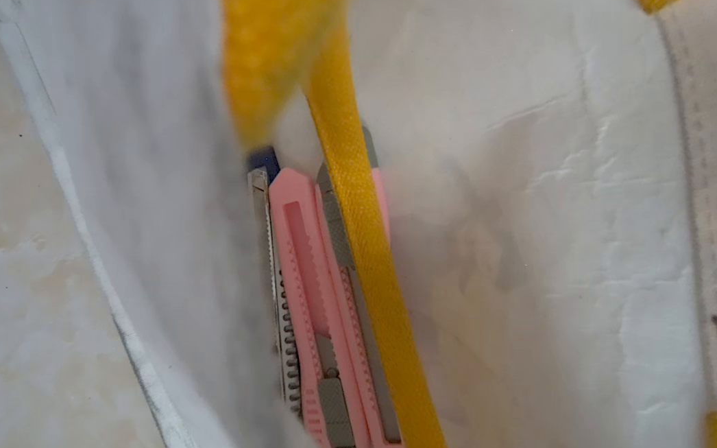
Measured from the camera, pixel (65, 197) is 0.261 metres away.
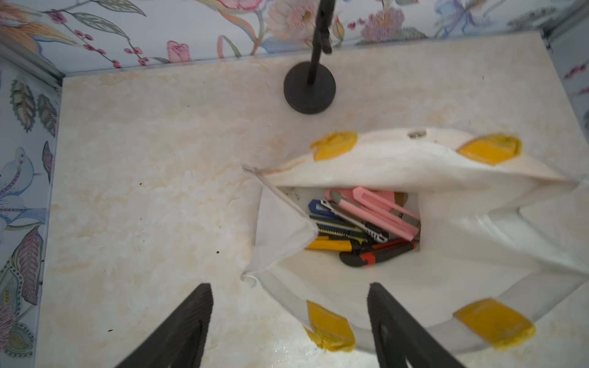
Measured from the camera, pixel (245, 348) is 0.351 metres away.
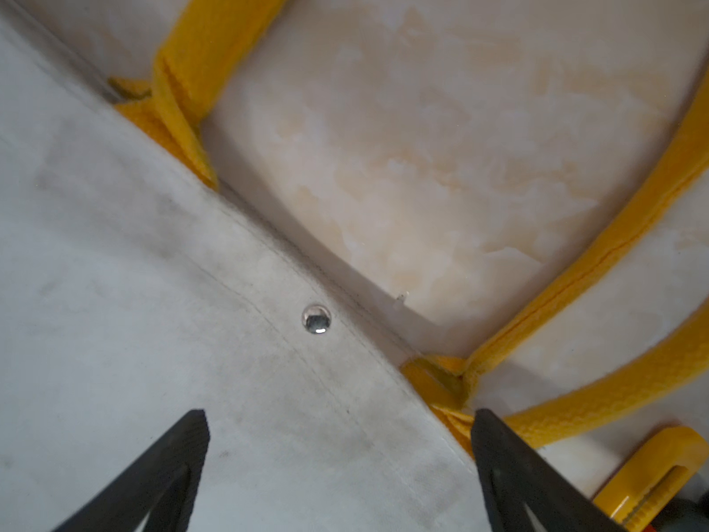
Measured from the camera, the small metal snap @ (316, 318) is 0.123 metres away.
